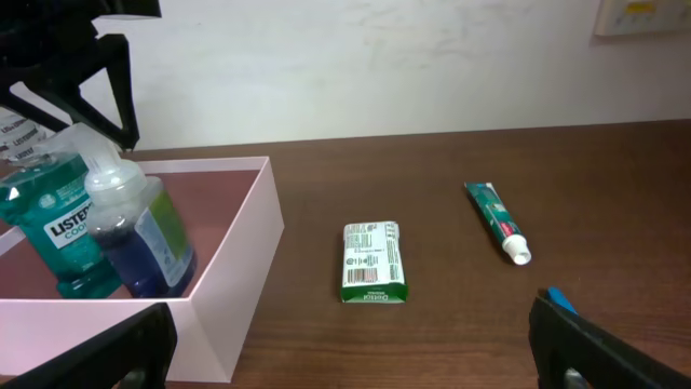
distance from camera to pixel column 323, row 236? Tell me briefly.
The distance between the lens and pixel column 323, row 236 is 39.3 centimeters.

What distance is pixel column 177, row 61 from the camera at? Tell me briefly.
The distance from the camera to pixel column 177, row 61 is 57.1 centimeters.

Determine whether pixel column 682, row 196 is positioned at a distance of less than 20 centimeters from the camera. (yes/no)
no

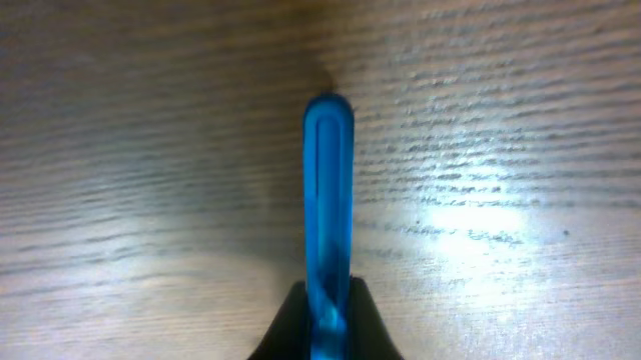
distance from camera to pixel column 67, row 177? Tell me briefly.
The distance between the lens and pixel column 67, row 177 is 8.9 centimeters.

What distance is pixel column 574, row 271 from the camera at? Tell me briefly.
The distance from the camera to pixel column 574, row 271 is 9.8 centimeters.

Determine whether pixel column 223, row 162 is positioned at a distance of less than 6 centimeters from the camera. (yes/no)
no

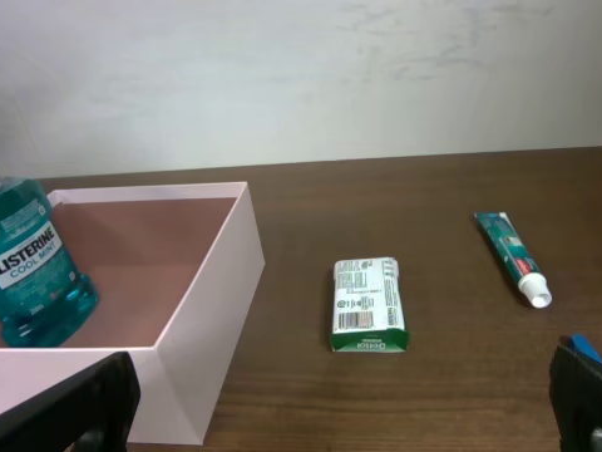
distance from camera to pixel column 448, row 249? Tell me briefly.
The distance between the lens and pixel column 448, row 249 is 40.0 centimeters.

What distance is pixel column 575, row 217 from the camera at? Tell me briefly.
The distance from the camera to pixel column 575, row 217 is 41.5 centimeters.

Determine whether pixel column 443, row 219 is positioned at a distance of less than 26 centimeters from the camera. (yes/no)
no

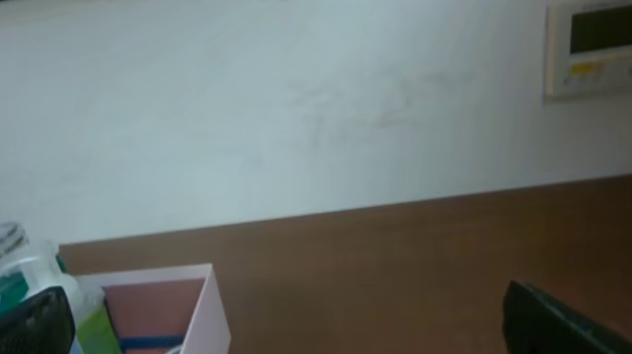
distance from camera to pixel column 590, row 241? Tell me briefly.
The distance between the lens and pixel column 590, row 241 is 53.1 centimeters.

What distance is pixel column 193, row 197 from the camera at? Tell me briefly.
The distance from the camera to pixel column 193, row 197 is 66.5 centimeters.

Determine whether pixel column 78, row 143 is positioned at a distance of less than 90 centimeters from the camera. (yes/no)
yes

